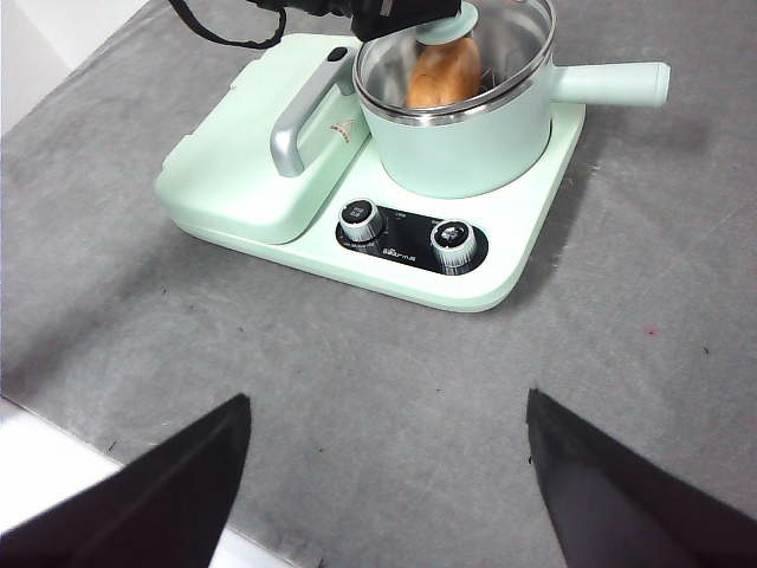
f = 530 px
What's the knob at pixel (x=361, y=219)'s width in millimeters?
roughly 32 mm
Measure how far the lid at pixel (x=513, y=30) and the orange-brown potato at pixel (x=445, y=77) are from each other. Use millimeters.
roughly 74 mm
How far into the scene is the orange-brown potato, counting from the camera in millimeters?
roughly 410 mm
What's the depth to the knob at pixel (x=361, y=219) in millimeters?
roughly 435 mm
